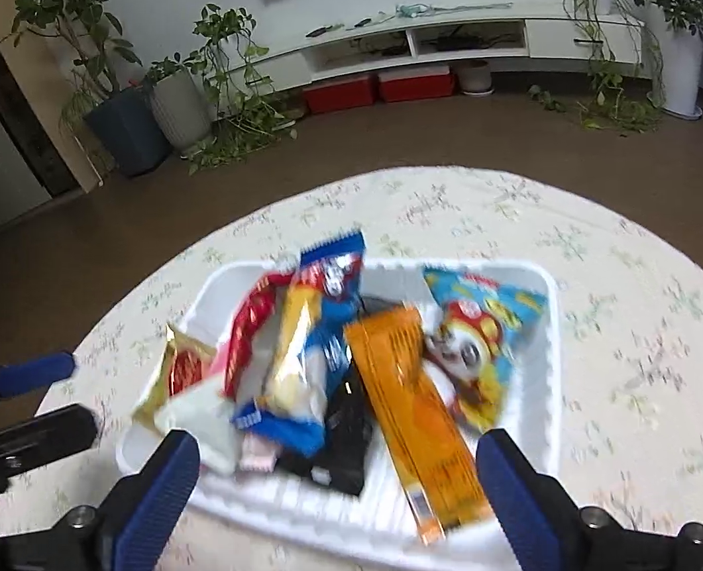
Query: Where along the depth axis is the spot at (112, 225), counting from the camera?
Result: 175.4 cm from the camera.
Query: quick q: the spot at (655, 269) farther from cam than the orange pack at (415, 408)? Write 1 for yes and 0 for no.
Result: 1
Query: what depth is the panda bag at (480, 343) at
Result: Looks like 19.1 cm.
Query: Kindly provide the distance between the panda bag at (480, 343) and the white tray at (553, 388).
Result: ~4.4 cm
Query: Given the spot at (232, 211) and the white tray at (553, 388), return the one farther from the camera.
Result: The spot at (232, 211) is more distant.
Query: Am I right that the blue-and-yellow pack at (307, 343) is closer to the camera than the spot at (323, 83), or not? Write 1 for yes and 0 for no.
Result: 1
